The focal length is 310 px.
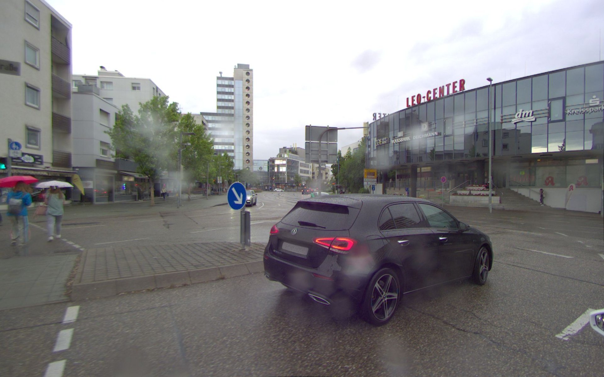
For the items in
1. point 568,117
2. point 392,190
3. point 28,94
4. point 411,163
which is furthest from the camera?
point 392,190

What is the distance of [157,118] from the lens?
82.8 feet

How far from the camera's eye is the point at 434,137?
31926 mm

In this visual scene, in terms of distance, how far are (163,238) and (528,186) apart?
121 feet

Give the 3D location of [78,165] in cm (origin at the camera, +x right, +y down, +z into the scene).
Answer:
(-1916, -206, 2629)

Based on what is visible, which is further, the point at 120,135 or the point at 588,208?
the point at 588,208

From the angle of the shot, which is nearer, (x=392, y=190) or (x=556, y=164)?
(x=556, y=164)

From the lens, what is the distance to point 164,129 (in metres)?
26.4

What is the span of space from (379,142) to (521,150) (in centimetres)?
1947

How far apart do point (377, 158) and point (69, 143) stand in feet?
144

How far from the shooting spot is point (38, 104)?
22.3 m

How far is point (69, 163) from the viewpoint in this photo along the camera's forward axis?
85.3 feet

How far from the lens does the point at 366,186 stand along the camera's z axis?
60011 millimetres

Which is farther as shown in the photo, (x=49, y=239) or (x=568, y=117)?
(x=568, y=117)

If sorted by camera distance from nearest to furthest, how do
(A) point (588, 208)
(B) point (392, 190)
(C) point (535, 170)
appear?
(A) point (588, 208) → (C) point (535, 170) → (B) point (392, 190)

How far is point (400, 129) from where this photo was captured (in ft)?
133

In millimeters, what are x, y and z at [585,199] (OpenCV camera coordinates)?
(27122, 760, 29834)

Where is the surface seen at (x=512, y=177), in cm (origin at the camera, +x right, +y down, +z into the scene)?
(2301, -139, 3426)

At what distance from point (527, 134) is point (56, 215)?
34383 mm

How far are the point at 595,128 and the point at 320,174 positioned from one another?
23.6 metres

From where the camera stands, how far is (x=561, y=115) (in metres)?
27.0

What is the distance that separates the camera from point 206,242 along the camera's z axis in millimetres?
6359

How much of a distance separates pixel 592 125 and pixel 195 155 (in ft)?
133
